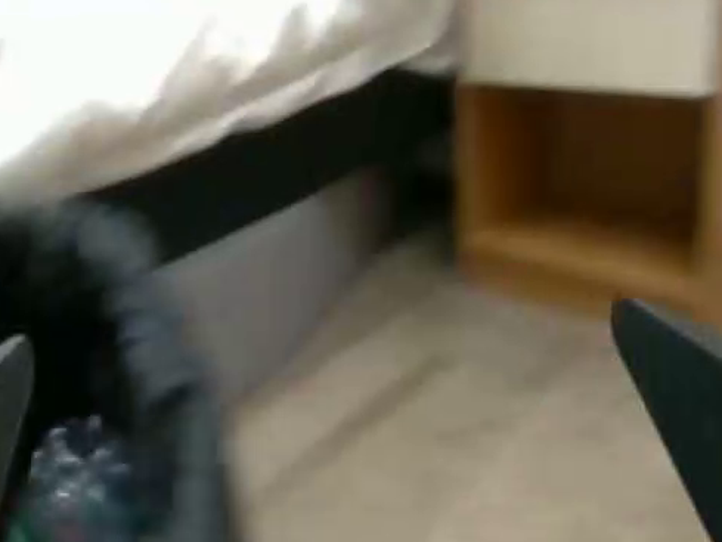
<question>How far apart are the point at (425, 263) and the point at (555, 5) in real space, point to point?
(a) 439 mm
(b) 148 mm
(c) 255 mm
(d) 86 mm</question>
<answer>a</answer>
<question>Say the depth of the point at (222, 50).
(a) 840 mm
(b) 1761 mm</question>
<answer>a</answer>
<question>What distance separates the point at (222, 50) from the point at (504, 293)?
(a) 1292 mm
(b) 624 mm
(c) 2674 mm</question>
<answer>b</answer>
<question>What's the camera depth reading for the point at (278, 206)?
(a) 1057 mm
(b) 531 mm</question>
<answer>a</answer>
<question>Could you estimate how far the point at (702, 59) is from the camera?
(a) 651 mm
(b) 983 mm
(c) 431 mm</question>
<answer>b</answer>
